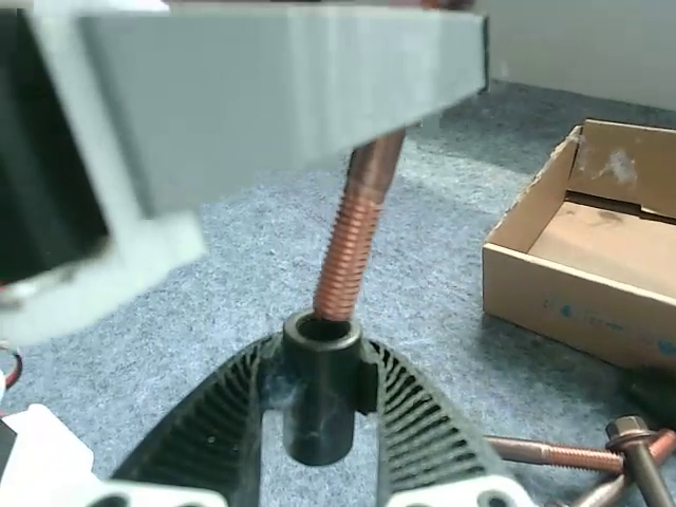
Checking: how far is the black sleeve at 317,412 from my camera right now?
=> Its depth is about 11.0 cm.
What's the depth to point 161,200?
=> Close to 6.1 cm.
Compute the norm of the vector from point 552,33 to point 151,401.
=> Around 48.1 cm, point to point.
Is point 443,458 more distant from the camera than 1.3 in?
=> yes
